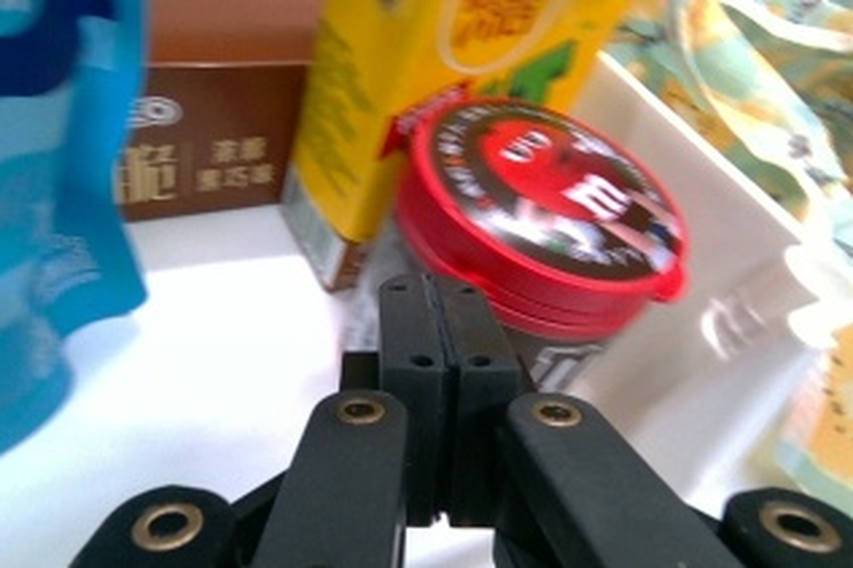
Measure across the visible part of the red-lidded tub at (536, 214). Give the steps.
Actual size ~ 5.8 cm
Edges: (418, 129), (650, 300)
Size in pixels = sqrt((650 - 418)**2 + (300 - 129)**2) = 288 px
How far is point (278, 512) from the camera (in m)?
0.058
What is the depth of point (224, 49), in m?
0.160
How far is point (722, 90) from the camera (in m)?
0.182
